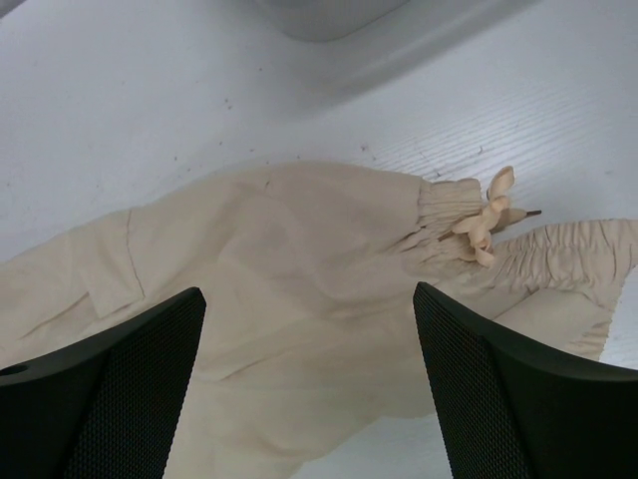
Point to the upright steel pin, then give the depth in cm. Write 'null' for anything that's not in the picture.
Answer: null
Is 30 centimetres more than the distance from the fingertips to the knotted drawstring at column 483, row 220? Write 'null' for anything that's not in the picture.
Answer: Yes
